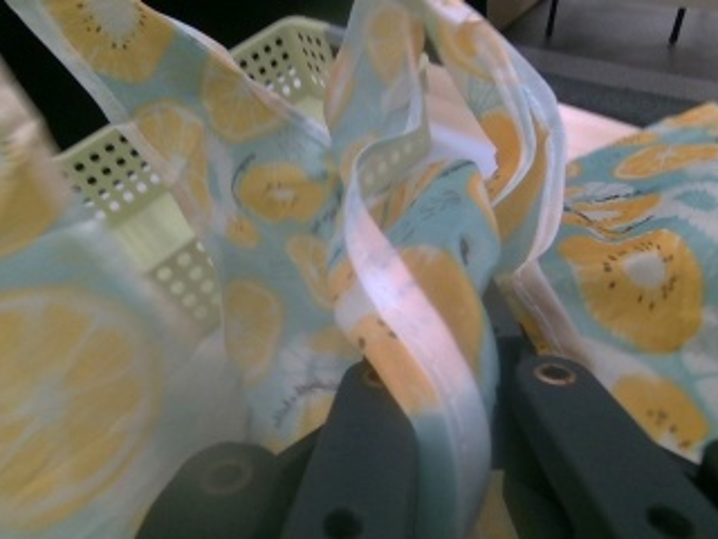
I need to know: is the spot at column 593, row 135 over 0.8m from the camera? Write 1 for yes and 0 for no.
0

I need to know: is the spot at column 407, row 315 over 0.041m from the camera? Write 1 for yes and 0 for no.
1

I need to know: is the spot at column 606, row 427 over 0.04m from the camera? Write 1 for yes and 0 for no.
1

I need to know: is the spot at column 375, row 254 over 0.2m from the camera? Write 1 for yes and 0 for no.
0

I need to know: is the spot at column 537, row 495 over 0.097m from the camera? Write 1 for yes and 0 for no.
0

I need to know: is the spot at column 526, row 414 over 0.034m from the camera? Write 1 for yes and 0 for no.
1

How far into the scene is the spot at column 577, row 517, counting from the camera, in m?
approx. 0.050m

How far from the spot at column 526, row 414 is the spot at column 375, row 254, in m?
approx. 0.035m

